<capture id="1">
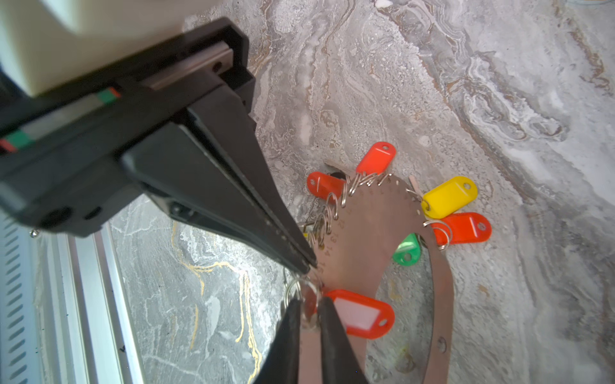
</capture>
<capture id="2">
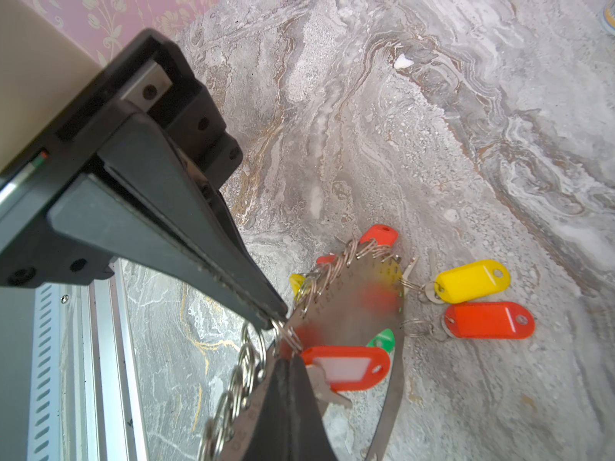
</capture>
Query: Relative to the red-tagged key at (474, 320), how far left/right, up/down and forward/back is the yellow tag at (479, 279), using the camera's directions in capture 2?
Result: 0.4cm to the right / 2.5cm up / 0.0cm forward
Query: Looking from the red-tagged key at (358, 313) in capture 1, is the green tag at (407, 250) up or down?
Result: up
